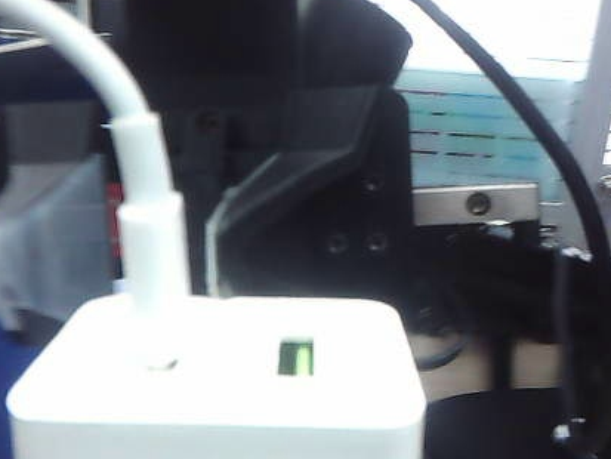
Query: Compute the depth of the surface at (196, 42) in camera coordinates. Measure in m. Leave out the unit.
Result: 0.19
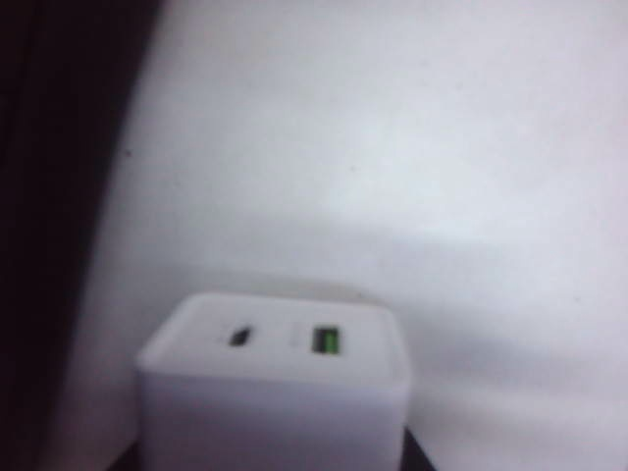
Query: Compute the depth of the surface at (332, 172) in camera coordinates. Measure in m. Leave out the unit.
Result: 0.09
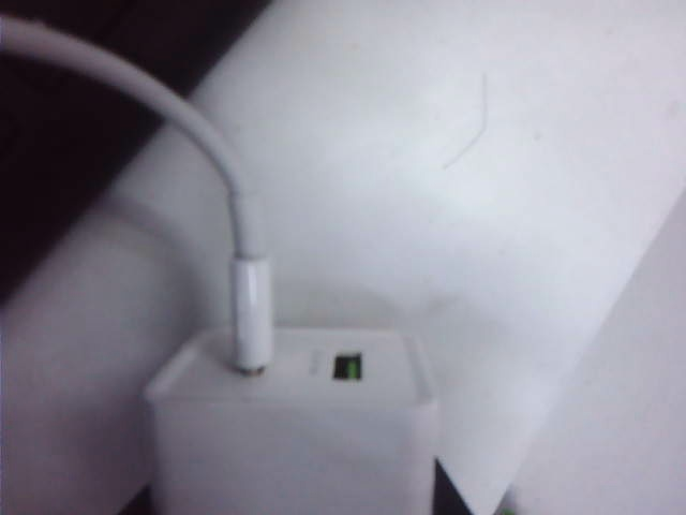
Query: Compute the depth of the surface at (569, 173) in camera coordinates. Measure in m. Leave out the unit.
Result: 0.10
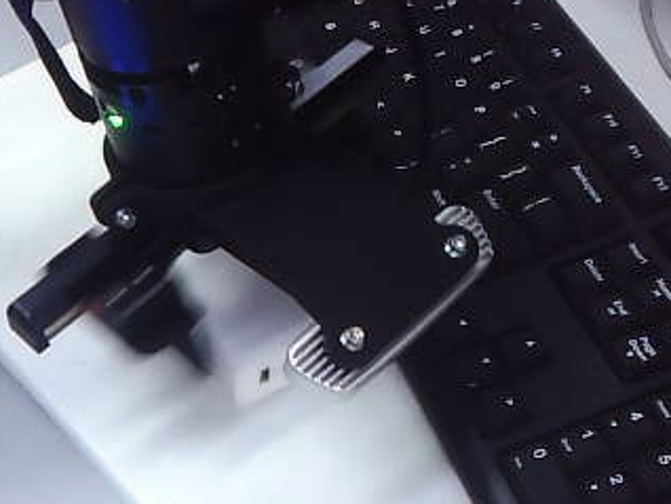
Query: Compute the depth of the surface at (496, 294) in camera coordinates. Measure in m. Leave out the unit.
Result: 0.40
